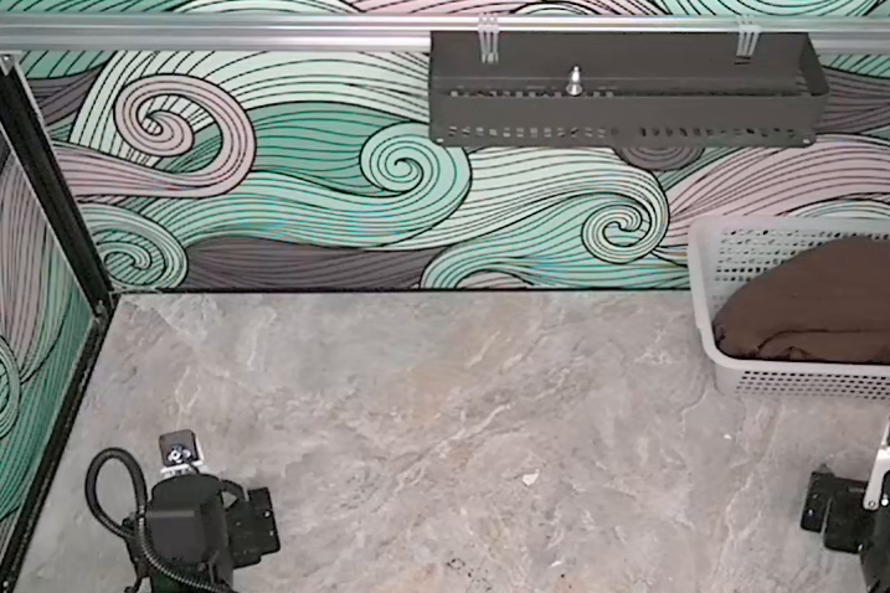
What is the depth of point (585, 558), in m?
0.987
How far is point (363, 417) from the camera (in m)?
1.116
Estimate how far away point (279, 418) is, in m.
1.113
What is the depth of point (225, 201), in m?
1.173
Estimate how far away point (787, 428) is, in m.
1.107
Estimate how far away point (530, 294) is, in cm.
126.0
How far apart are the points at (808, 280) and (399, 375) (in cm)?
56.8
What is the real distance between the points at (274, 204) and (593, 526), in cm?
59.2
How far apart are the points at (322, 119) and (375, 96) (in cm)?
8.0
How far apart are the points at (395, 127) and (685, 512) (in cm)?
57.5
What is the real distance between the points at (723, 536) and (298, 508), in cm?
48.1
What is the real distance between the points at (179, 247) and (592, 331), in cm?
57.6
